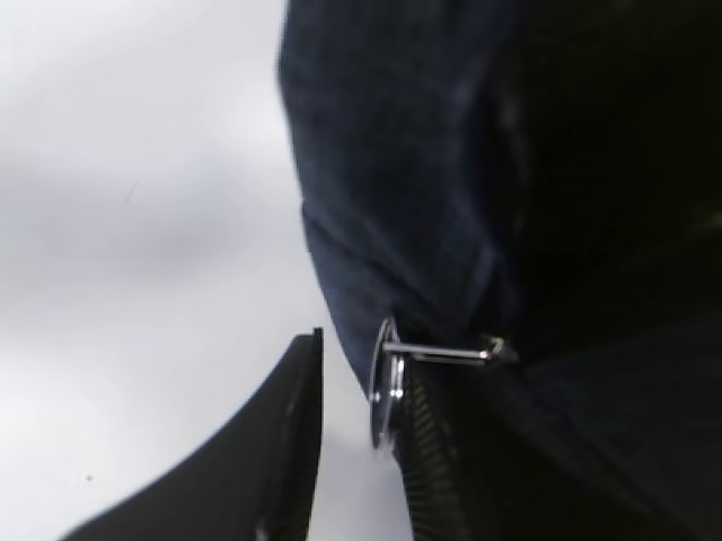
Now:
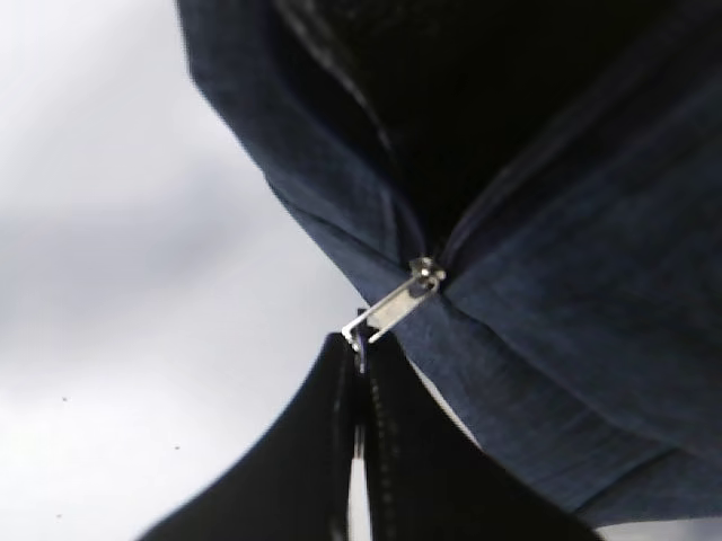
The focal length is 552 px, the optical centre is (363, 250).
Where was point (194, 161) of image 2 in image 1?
[207, 168]
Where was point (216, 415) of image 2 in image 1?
[149, 452]
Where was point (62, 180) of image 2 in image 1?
[56, 147]
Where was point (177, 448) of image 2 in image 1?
[92, 480]
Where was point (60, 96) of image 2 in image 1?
[83, 64]
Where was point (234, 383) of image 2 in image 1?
[181, 420]
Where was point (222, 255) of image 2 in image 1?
[209, 273]
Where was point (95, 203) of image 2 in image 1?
[85, 180]
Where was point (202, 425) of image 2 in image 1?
[129, 460]
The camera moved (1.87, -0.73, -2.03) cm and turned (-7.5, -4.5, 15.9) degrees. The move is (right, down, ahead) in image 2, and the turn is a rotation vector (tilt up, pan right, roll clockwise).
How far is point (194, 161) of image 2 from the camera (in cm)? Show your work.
Same point in image 1: (207, 168)
Lens distortion: small
Without the rotation = (207, 168) rotated by (7.5, 4.5, -15.9) degrees = (223, 136)
Parallax in x = 223 − 194 = 29 px
Pixels from centre = 223 − 363 = -140 px
Depth = (focal length × move right − pixels from centre × move ahead) ÷ parallax = (552 × 1.87 − (-140) × (-2.03)) ÷ 29 = (1032.24 − 284.2) ÷ 29 = 748.04 ÷ 29 = 25.8 cm
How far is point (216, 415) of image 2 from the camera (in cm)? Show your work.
Same point in image 1: (149, 452)
Lens distortion: small
Without the rotation = (149, 452) rotated by (7.5, 4.5, -15.9) degrees = (254, 412)
Parallax in x = 254 − 216 = 38 px
Pixels from centre = 254 − 363 = -109 px
Depth = (focal length × move right − pixels from centre × move ahead) ÷ parallax = (552 × 1.87 − (-109) × (-2.03)) ÷ 38 = (1032.24 − 221.27) ÷ 38 = 810.97 ÷ 38 = 21.3 cm
